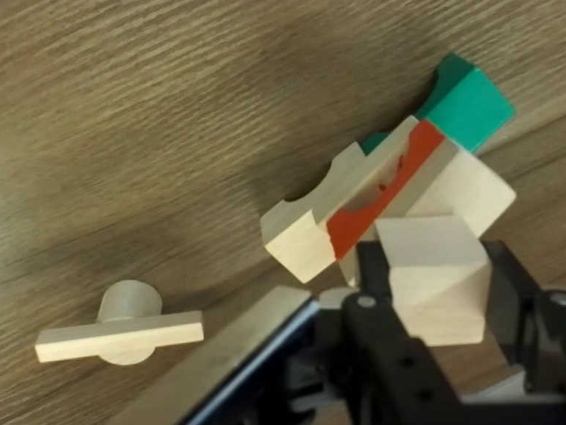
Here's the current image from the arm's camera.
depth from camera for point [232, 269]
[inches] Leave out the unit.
11.4
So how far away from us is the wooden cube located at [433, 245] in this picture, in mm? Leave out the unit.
158
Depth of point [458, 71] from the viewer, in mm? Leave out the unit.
227
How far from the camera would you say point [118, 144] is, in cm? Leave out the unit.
25.3
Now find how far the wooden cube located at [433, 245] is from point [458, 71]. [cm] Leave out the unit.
10.4
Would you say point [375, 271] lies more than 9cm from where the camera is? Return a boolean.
True
